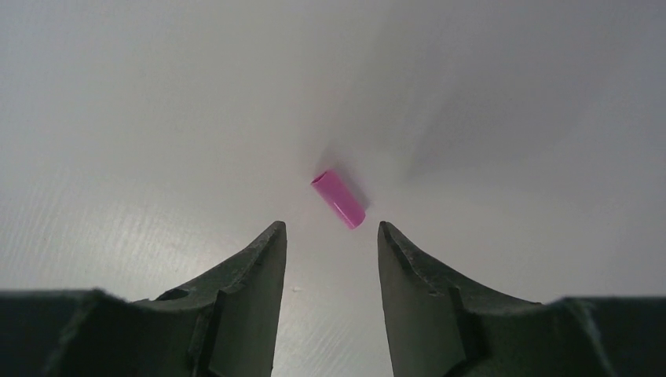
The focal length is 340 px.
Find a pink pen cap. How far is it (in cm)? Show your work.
Position in the image: (331, 188)
Endpoints: (320, 175), (361, 222)
Size in pixels = √((361 - 320)² + (222 - 175)²) = 62 px
Actual size ≈ 3.2 cm
Depth = focal length × actual size / size in pixels = 340 × 3.2 / 62 = 17.5 cm
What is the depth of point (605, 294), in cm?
18.5
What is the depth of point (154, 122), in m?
0.169
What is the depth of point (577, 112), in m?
0.159
